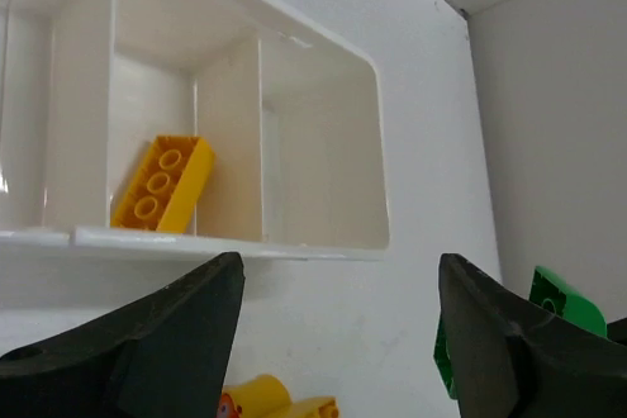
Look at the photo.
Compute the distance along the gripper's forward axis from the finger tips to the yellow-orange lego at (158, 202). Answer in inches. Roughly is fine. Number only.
3
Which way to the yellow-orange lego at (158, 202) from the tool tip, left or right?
left
